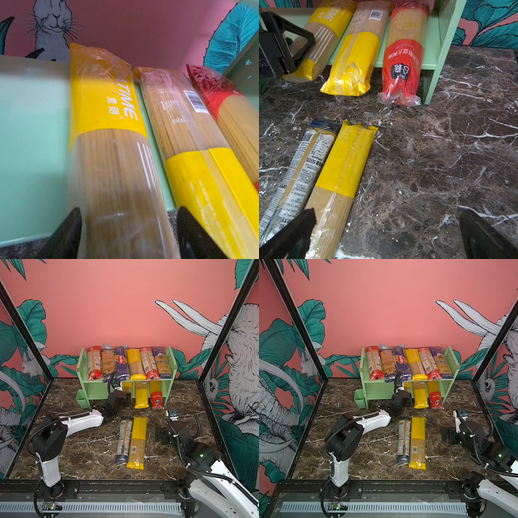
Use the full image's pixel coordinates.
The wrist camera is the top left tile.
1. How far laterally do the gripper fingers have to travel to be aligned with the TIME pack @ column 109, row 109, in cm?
1.6 cm left.
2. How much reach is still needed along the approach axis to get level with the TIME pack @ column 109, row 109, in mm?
79 mm ahead.
